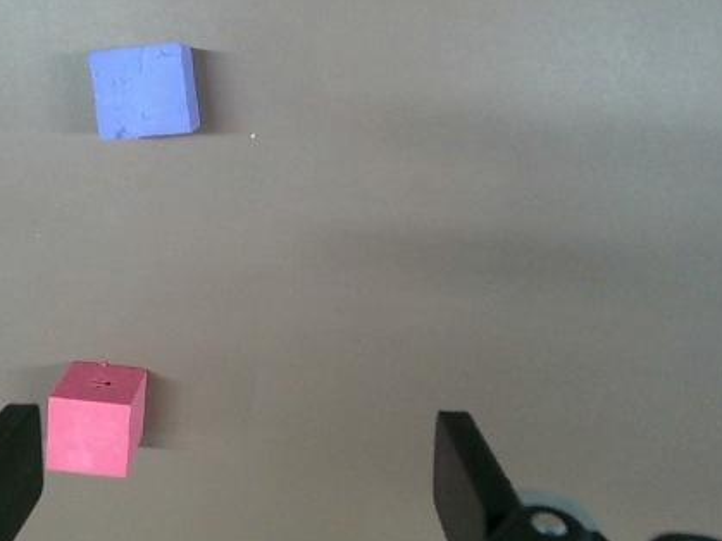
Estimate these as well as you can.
If I add a logo on one half, which half makes it overlap the red-pink cube located at x=97, y=417, right or left? Answer: left
To push the red-pink cube located at x=97, y=417 out of the shot without it ever being centred, should the camera turn left or right? Answer: right
Would an arrow drawn from the gripper pointing toward the purple-blue cube located at x=143, y=93 aim to the left or right? Answer: left
